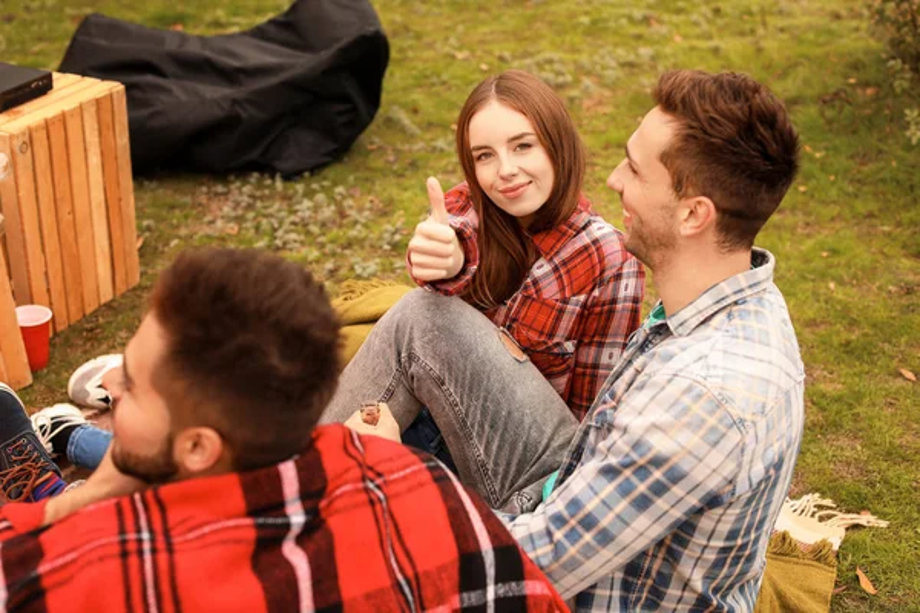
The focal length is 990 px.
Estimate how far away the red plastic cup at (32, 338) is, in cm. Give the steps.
Edge pixels: (28, 304), (41, 370)
Real size ≈ 28.5 cm
Size in the image = √((41 − 28)² + (370 − 304)²) = 67 px
Distance from the camera = focal length × real size / size in the image = 990 × 28.5 / 67 = 421.1 cm
